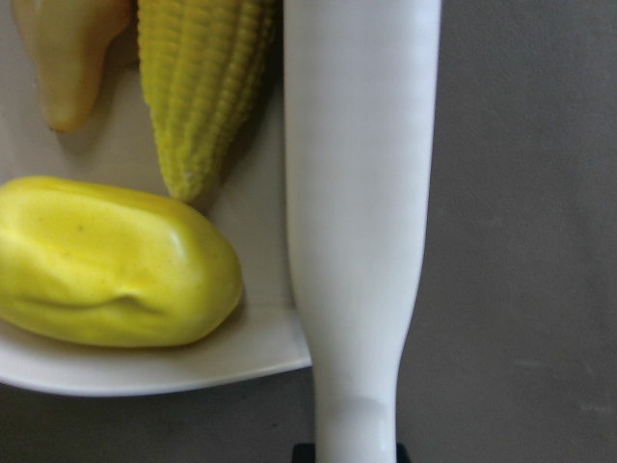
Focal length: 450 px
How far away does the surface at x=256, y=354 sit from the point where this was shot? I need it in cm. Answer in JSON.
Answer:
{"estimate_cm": 18.6}
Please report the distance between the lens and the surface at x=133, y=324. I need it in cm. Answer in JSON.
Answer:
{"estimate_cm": 14.6}
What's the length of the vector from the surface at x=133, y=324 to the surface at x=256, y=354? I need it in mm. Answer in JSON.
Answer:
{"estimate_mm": 58}
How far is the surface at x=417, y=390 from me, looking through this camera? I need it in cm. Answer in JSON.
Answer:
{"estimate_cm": 19.9}
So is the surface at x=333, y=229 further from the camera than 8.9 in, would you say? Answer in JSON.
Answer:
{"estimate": false}
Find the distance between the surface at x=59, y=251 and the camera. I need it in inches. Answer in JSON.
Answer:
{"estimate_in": 5.4}
